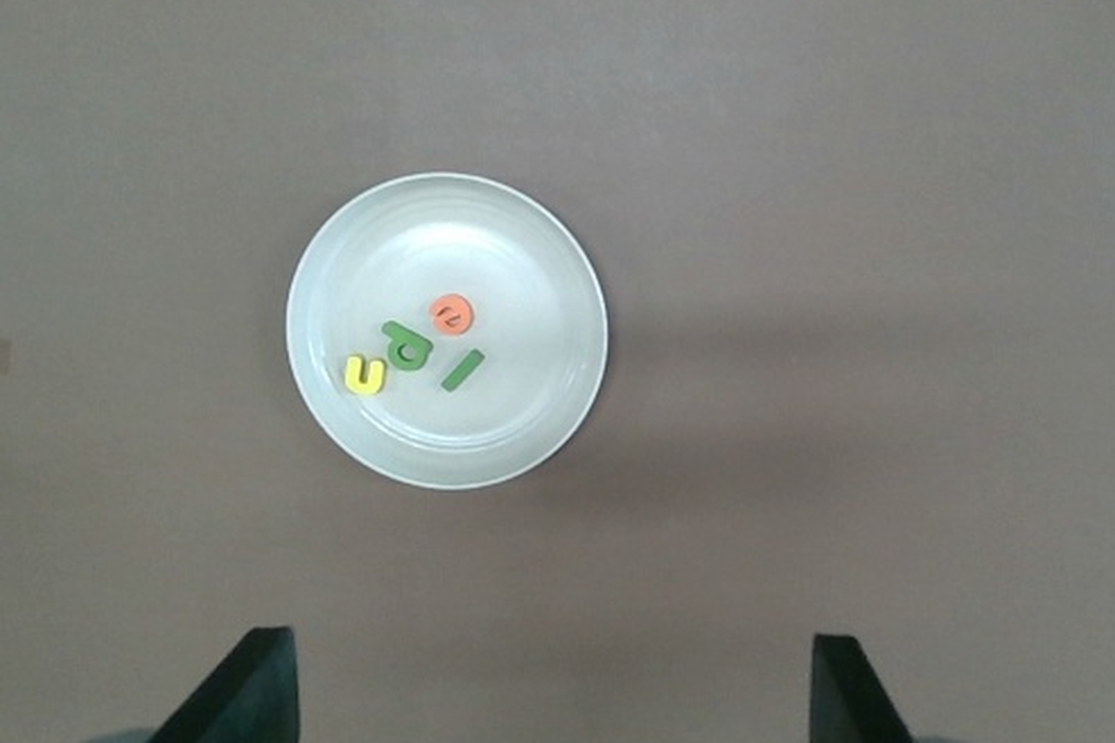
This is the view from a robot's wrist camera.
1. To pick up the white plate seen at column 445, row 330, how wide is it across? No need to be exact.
197 mm
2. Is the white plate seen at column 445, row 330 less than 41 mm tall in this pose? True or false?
true
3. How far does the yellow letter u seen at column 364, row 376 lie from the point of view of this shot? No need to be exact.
561 mm
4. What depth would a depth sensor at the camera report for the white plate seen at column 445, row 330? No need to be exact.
558 mm
